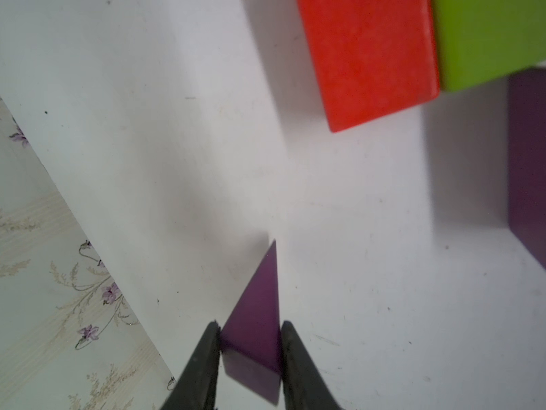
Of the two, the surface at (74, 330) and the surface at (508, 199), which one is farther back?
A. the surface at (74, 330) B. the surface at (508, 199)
A
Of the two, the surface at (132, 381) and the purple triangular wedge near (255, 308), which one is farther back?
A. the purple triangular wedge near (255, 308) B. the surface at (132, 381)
B
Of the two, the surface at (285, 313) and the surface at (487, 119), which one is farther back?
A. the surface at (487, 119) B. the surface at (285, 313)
B
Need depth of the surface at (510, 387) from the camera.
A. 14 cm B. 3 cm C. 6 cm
A
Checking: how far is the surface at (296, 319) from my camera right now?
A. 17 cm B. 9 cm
A
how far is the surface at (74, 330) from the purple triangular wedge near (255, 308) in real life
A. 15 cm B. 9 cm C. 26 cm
C
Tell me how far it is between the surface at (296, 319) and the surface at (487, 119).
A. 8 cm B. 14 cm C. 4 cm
B
